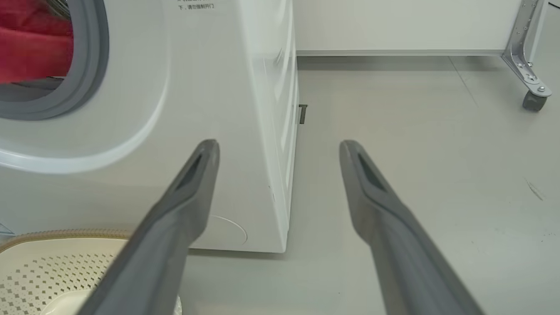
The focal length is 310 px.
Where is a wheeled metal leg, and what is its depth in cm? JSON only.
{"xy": [521, 37], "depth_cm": 73.9}
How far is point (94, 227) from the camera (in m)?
0.478
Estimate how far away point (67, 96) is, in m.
0.324
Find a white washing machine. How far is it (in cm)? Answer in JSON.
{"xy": [54, 153], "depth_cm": 39.7}
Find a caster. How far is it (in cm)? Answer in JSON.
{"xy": [532, 101], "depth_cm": 68.1}
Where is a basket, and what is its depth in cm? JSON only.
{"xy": [34, 277], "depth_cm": 43.7}
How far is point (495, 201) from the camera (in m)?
0.533
